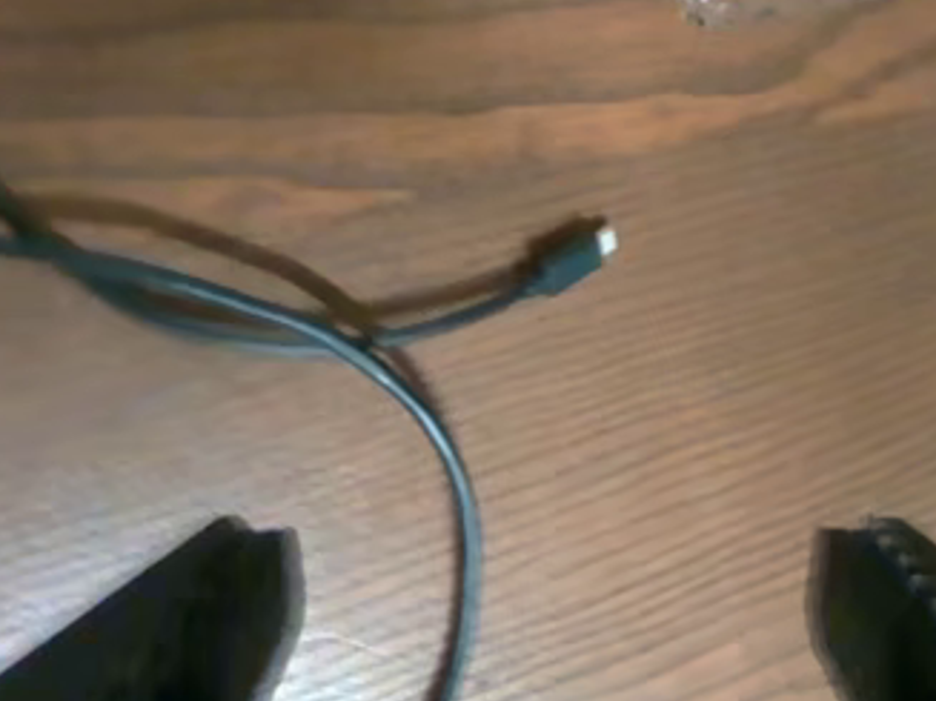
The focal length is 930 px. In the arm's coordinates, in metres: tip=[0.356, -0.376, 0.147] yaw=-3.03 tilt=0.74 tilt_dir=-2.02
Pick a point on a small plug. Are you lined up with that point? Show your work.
Small plug: at (571, 253)
Spot straight below the gripper: (290, 463)
Error right in the image ≈ 0.074 m
Error up in the image ≈ 0.057 m
Image right, in the arm's axes = (cos(yaw), sin(yaw)) = (cos(-3.03), sin(-3.03)) = (-0.994, -0.111)
Image up, in the arm's axes = (-sin(yaw), cos(yaw)) = (0.111, -0.994)
Move = error right * image right + error up * image up = 0.074 * (-0.994, -0.111) + 0.057 * (0.111, -0.994) = (-0.067, -0.065) m
Goal = tip + move = (0.356, -0.376) + (-0.067, -0.065) = (0.289, -0.441) m
Length of the move = sqrt((-0.067)^2 + (-0.065)^2) = 0.093 m
Lined up (within 0.02 m)? 0.093 >= 0.02, so no
